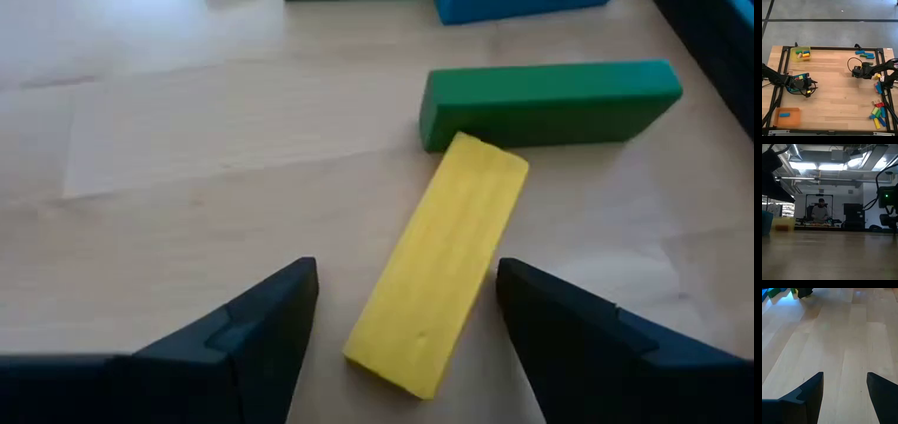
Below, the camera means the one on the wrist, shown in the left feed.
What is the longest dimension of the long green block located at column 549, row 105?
8.1 centimeters.

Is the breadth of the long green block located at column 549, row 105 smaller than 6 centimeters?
Yes.

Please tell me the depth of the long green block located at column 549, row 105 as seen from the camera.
11.4 centimeters.

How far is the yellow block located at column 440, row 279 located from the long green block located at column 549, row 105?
6.2 centimeters.

